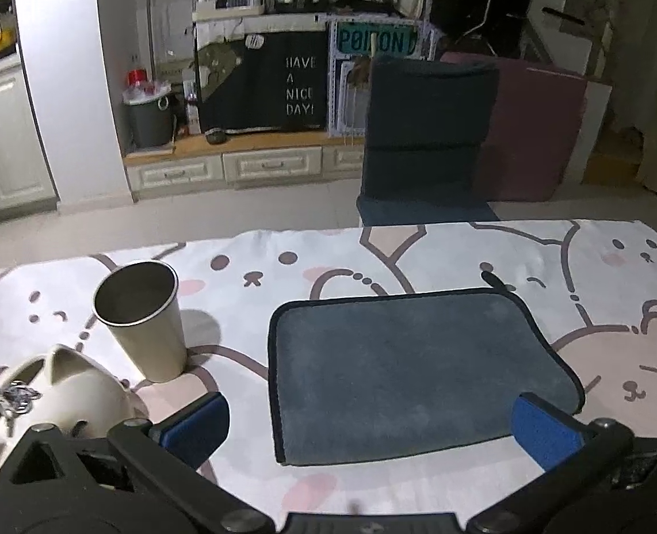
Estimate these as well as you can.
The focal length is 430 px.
Input: Give the 3D distance separating the cat-shaped ceramic dish at (66, 394) and pixel (498, 190). I need it in inches.
Output: About 82.9 inches
Input: How far does the camera sit from the cat-shaped ceramic dish at (66, 394) (inches)?
Output: About 11.1 inches
Input: Is the distance from the camera to pixel (553, 446) smaller than the distance from the camera to pixel (143, 27)?
Output: Yes
Input: i need the depth for pixel (249, 406)
I need it in inches.
Output: About 15.3 inches
Input: Depth estimate for pixel (148, 446), please. I need it in inches.
Output: About 3.3 inches
Input: Of pixel (646, 115) and pixel (348, 70), is the latter farther from the camera?
Output: No
Input: I want to know how far pixel (498, 190) is from the camera. I need it in inches.
Output: About 80.1 inches
Input: how far is it pixel (646, 115) to pixel (249, 406)
I need it in inches.
Output: About 126.9 inches
